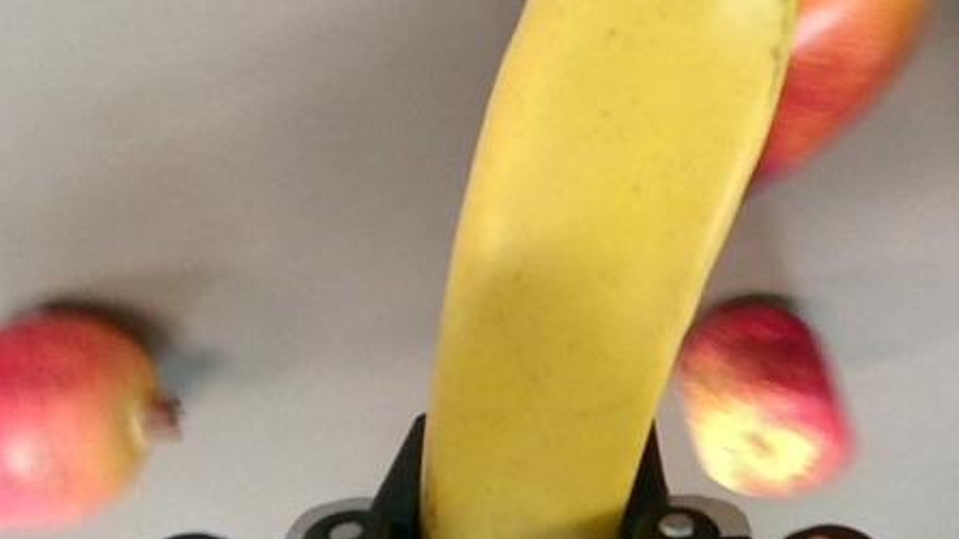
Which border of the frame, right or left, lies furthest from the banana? left
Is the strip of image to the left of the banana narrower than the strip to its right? no
